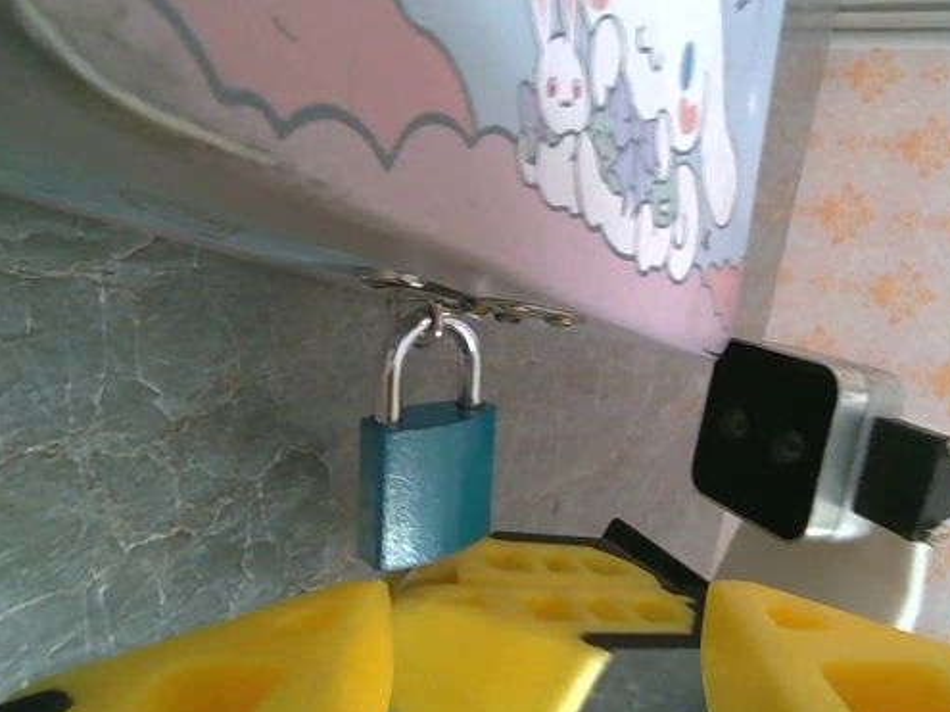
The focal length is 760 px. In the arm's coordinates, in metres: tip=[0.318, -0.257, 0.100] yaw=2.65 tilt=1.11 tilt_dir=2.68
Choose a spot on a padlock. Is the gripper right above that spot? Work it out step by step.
Padlock: pixel (427, 482)
Spot straight below the gripper: (98, 451)
Error right in the image ≈ 0.022 m
Error up in the image ≈ -0.004 m
Image right, in the arm's axes = (cos(yaw), sin(yaw)) = (cos(2.65), sin(2.65)) = (-0.882, 0.472)
Image up, in the arm's axes = (-sin(yaw), cos(yaw)) = (-0.472, -0.882)
Move = error right · image right + error up · image up = 0.022 · (-0.882, 0.472) + (-0.004) · (-0.472, -0.882) = (-0.018, 0.014) m
Goal = tip + move = (0.318, -0.257) + (-0.018, 0.014) = (0.300, -0.243) m
Distance to move = √((-0.018)² + 0.014²) = 0.023 m
Lined up (within 0.02 m)? 0.023 ≥ 0.02, so no
